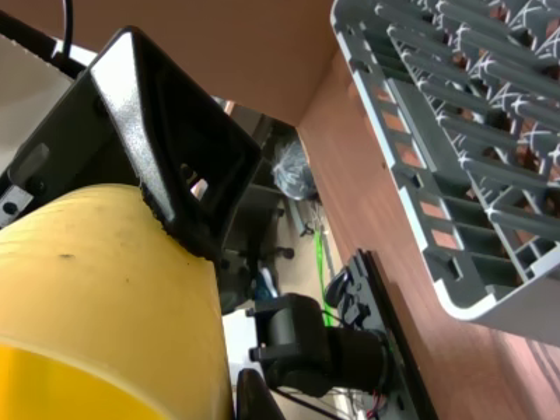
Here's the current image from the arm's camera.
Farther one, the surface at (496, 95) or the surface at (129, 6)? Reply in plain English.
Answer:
Of the surface at (496, 95) and the surface at (129, 6), the more remote from the camera is the surface at (129, 6).
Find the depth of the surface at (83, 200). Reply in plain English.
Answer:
From where the picture was taken, the surface at (83, 200) is about 11.7 cm away.
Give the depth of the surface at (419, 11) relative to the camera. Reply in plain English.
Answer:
Measured from the camera, the surface at (419, 11) is 54.3 cm away.
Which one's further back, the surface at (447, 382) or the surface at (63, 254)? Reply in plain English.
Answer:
As for the surface at (447, 382) and the surface at (63, 254), the farther away is the surface at (447, 382).
